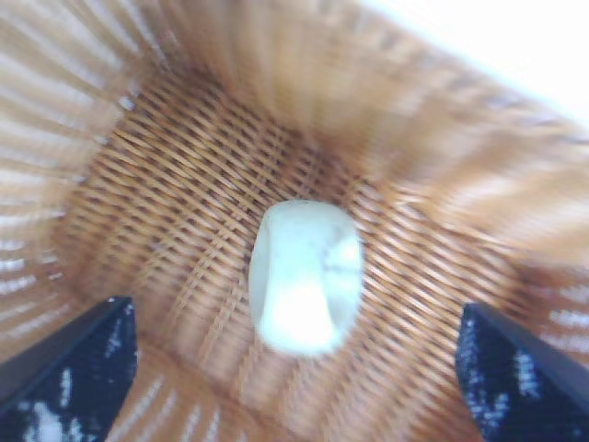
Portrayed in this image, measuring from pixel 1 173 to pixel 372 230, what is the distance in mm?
152

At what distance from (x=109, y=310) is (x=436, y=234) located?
0.150m

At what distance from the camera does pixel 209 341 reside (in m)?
0.211

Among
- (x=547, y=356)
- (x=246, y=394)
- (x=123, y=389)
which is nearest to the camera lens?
(x=547, y=356)

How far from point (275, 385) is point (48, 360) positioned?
138 millimetres

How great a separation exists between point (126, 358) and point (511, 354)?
0.284ft

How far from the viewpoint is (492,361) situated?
10.4 cm

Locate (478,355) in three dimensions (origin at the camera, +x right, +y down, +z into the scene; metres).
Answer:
(0.042, 0.034, 0.111)

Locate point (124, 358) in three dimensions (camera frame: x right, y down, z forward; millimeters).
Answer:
(-41, 35, 113)

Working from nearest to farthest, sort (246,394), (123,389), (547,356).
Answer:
(547,356) < (123,389) < (246,394)

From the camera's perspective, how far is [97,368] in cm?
9.9

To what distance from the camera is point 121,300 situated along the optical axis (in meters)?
0.112

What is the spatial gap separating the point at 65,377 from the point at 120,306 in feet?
0.079

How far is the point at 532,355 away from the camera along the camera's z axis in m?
0.092

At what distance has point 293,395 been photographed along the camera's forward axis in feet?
0.683

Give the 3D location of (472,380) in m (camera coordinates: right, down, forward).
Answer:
(0.042, 0.040, 0.113)

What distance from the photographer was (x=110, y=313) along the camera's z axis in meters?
0.105

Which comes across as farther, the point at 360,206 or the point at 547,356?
the point at 360,206

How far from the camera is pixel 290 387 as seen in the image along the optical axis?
0.684ft

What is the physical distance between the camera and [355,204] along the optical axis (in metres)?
0.215

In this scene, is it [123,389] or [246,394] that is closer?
[123,389]

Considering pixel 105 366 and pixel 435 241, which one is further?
pixel 435 241
